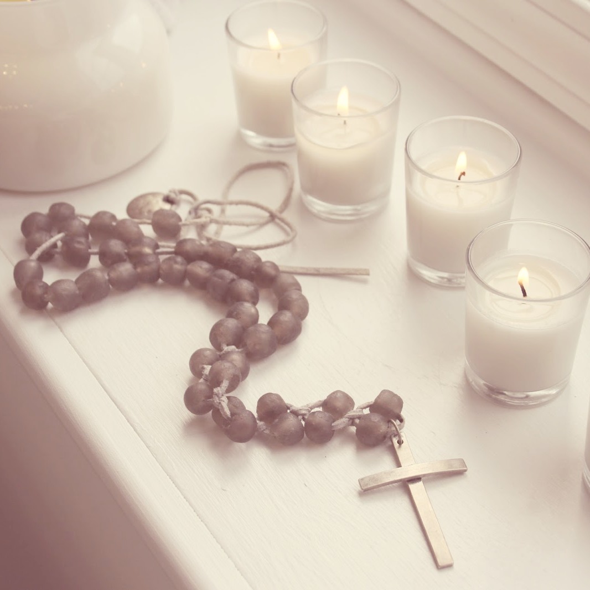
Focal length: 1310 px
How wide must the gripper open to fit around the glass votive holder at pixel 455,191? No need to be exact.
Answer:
Approx. 2 inches.
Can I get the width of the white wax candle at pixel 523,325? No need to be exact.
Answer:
Approx. 2 inches.
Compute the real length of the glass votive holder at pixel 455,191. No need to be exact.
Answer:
Approx. 3 inches.
